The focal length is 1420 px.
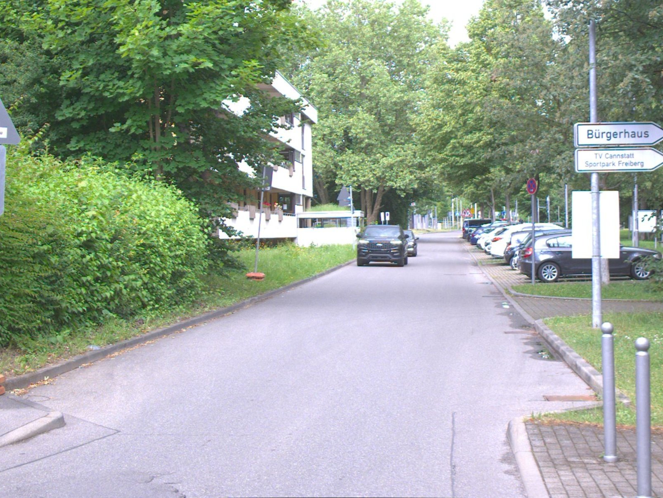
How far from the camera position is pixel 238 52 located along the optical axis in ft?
92.3

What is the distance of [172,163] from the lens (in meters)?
28.3

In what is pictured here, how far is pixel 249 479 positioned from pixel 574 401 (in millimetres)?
5189

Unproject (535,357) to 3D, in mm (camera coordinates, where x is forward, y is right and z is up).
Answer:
(18662, 2685, -1419)

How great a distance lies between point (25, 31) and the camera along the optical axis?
1137 inches

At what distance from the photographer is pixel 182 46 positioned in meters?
27.2

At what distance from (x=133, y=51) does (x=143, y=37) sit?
57 cm

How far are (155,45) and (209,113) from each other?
83.0 inches

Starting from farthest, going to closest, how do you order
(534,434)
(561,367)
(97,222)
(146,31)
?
(146,31), (97,222), (561,367), (534,434)

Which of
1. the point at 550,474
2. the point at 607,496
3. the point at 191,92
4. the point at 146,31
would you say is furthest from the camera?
the point at 191,92

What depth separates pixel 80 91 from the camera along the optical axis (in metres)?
28.7

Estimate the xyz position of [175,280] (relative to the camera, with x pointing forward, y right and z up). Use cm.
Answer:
(2314, -255, -51)

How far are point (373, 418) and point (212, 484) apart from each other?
3370mm

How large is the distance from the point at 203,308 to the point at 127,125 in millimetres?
5922

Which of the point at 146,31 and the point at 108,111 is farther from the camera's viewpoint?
the point at 108,111

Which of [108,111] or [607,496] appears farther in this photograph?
[108,111]

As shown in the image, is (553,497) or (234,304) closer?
(553,497)

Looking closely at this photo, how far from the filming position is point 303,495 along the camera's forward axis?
28.6ft

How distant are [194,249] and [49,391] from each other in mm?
10393

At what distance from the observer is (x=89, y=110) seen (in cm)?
2826

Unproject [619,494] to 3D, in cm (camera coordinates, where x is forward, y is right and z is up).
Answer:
(850, 172, -146)

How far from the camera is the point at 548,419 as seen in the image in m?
11.7

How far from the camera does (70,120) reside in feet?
92.3
